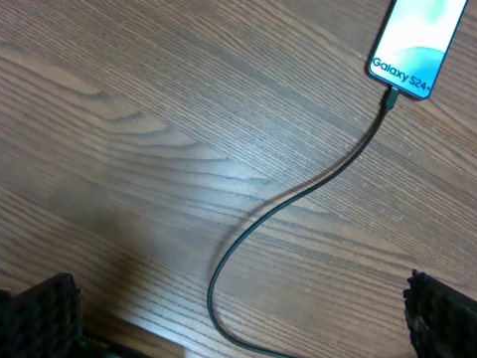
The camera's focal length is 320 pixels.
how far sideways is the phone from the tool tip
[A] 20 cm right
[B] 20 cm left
A

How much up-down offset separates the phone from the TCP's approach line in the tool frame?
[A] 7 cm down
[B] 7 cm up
B

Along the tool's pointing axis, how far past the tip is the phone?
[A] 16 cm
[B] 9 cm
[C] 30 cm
C

